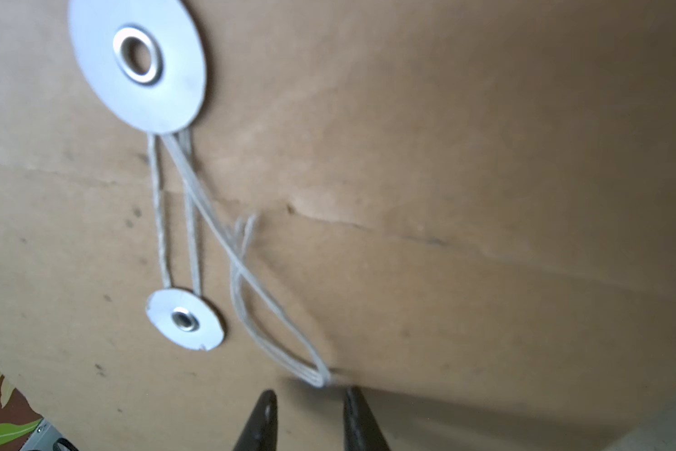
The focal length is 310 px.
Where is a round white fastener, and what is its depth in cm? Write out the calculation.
Pixel: (180, 313)
Edge pixels: (157, 291), (213, 347)
Span in the image = √((213 − 157)² + (347 − 291)²) = 79 px
True span ≈ 2.5 cm
Distance from the camera = focal length × true span ÷ span in the image = 310 × 2.5 ÷ 79 = 9.8 cm
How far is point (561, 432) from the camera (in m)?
0.08
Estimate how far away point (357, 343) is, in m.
0.08
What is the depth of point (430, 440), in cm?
9.8
